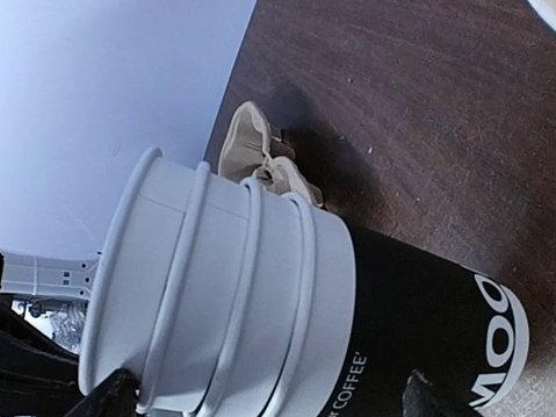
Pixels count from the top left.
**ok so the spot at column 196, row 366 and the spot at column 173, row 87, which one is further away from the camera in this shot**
The spot at column 173, row 87.

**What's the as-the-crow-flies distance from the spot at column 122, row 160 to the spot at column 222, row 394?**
Roughly 24.8 in.

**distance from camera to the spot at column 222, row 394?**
Roughly 3.8 in.

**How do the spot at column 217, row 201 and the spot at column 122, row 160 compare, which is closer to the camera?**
The spot at column 217, row 201.

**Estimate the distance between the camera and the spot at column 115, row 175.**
Roughly 26.2 in.

